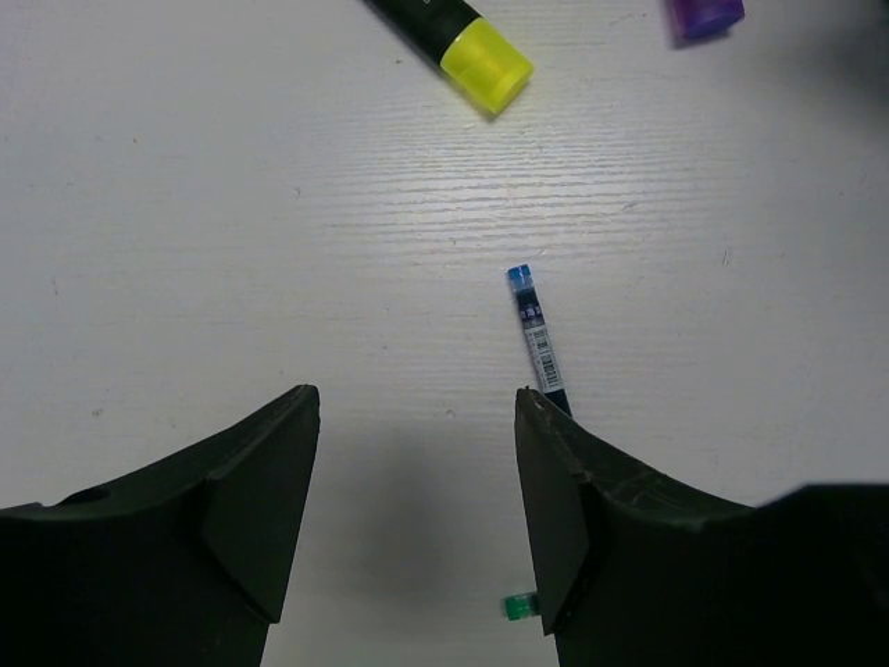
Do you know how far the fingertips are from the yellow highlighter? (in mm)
~169 mm

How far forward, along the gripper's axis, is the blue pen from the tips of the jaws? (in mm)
~93 mm

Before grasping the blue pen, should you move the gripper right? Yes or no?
yes

